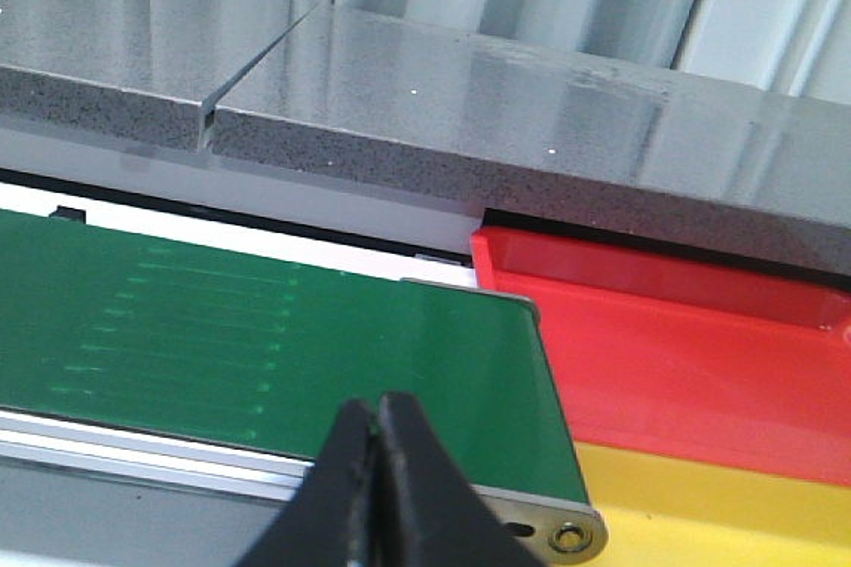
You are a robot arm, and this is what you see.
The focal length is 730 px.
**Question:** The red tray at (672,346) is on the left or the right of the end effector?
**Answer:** right

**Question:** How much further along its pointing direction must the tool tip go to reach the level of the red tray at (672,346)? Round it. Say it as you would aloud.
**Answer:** fourteen inches

